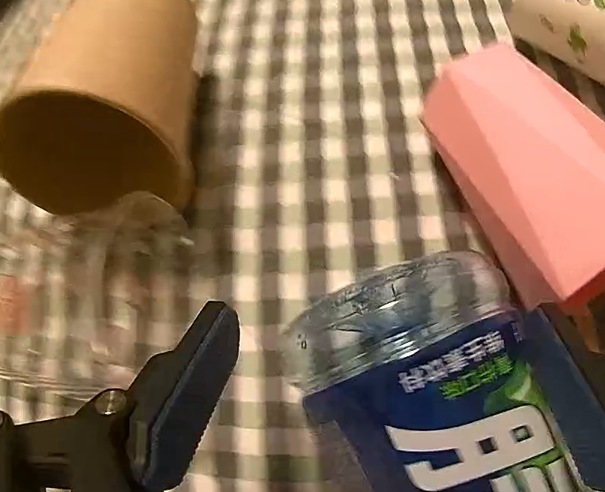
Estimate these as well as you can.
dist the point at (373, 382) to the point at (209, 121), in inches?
6.2 inches
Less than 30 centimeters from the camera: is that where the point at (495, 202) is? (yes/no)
Yes
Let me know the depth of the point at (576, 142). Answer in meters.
0.122 meters
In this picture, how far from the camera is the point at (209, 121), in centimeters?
21.5 centimeters
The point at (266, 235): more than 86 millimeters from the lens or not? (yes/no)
Yes
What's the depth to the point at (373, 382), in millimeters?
102 millimeters
